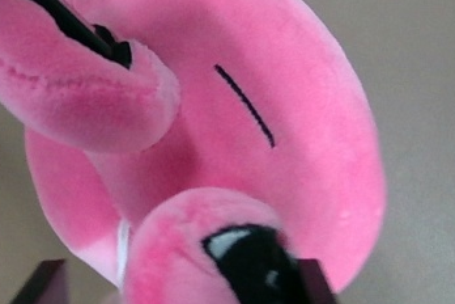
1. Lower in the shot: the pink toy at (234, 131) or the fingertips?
the fingertips
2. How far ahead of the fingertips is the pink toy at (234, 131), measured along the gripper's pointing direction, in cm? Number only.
2.2
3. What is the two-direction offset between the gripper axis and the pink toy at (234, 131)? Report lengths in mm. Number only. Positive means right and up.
[18, 43]
